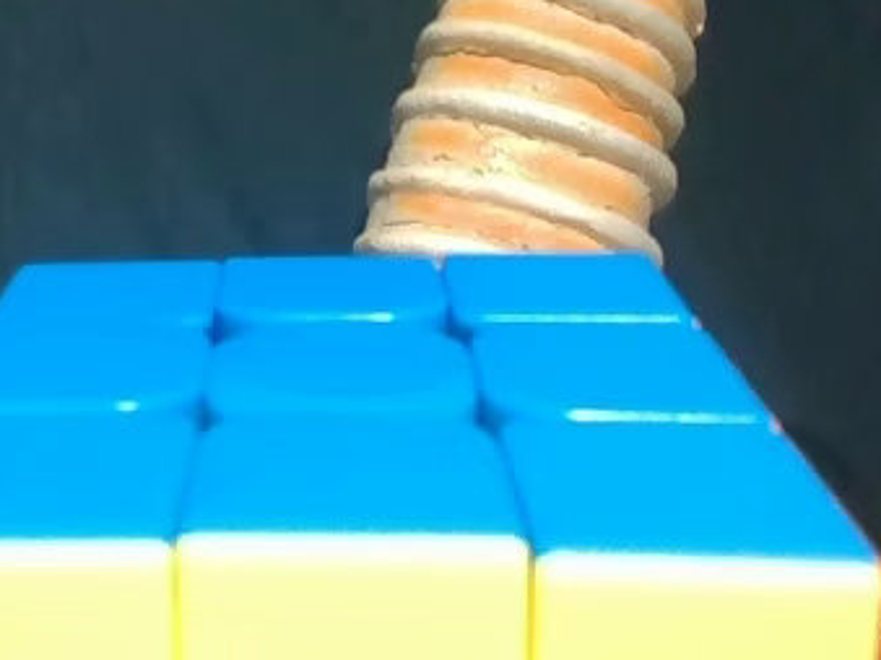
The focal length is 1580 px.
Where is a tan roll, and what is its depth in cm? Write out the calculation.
Location: (552, 74)
Edges: (419, 40), (684, 95)
Apparent size = sqrt((684 - 419)**2 + (95 - 40)**2) = 271 px
Physical size ~ 6.2 cm
Depth = focal length * physical size / apparent size = 1580 * 6.2 / 271 = 36.1 cm
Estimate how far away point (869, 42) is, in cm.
40.9
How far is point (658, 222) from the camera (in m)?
0.380
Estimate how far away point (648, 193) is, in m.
0.346
